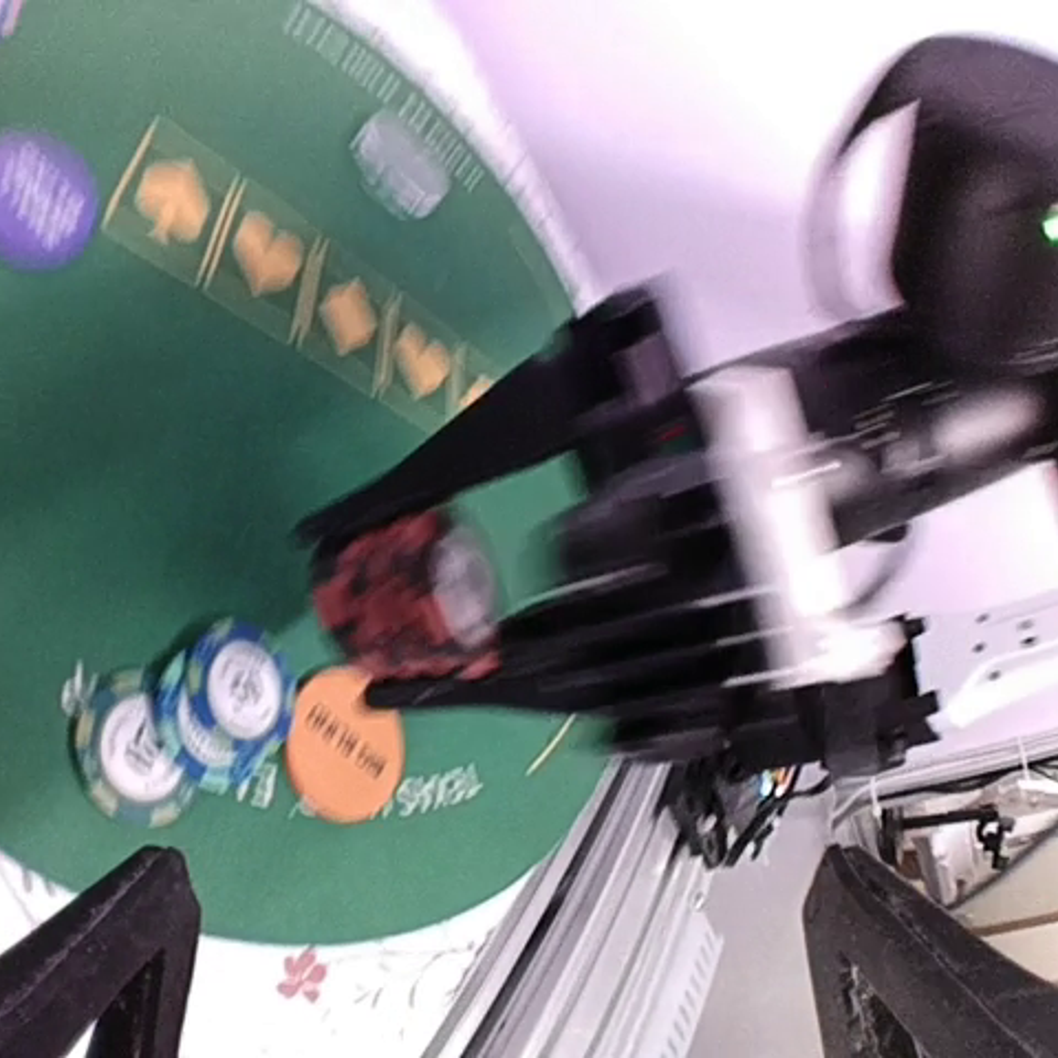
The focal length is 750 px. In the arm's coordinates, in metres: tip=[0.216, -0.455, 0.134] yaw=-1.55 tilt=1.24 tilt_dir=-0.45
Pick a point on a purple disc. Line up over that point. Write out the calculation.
Purple disc: at (29, 188)
Spot straight below the gripper: (112, 881)
Error right in the image ≈ -0.092 m
Error up in the image ≈ 0.185 m
Image right, in the arm's axes = (cos(yaw), sin(yaw)) = (cos(-1.55), sin(-1.55)) = (0.021, -1.000)
Image up, in the arm's axes = (-sin(yaw), cos(yaw)) = (1.000, 0.021)
Move = error right × image right + error up × image up = -0.092 × (0.021, -1.000) + 0.185 × (1.000, 0.021) = (0.183, 0.096) m
Target = tip + move = (0.216, -0.455) + (0.183, 0.096) = (0.399, -0.359) m
Length of the move = √(0.183² + 0.096²) = 0.207 m
Lined up already (within 0.02 m)? 0.207 ≥ 0.02, so no
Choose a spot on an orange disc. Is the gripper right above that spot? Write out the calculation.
Orange disc: at (342, 750)
Spot straight below the gripper: (112, 881)
Error right in the image ≈ 0.070 m
Error up in the image ≈ 0.053 m
Image right, in the arm's axes = (cos(yaw), sin(yaw)) = (cos(-1.55), sin(-1.55)) = (0.021, -1.000)
Image up, in the arm's axes = (-sin(yaw), cos(yaw)) = (1.000, 0.021)
Move = error right × image right + error up × image up = 0.070 × (0.021, -1.000) + 0.053 × (1.000, 0.021) = (0.054, -0.069) m
Target = tip + move = (0.216, -0.455) + (0.054, -0.069) = (0.270, -0.524) m
Length of the move = √(0.054² + (-0.069)²) = 0.088 m
Lined up (within 0.02 m)? 0.088 ≥ 0.02, so no
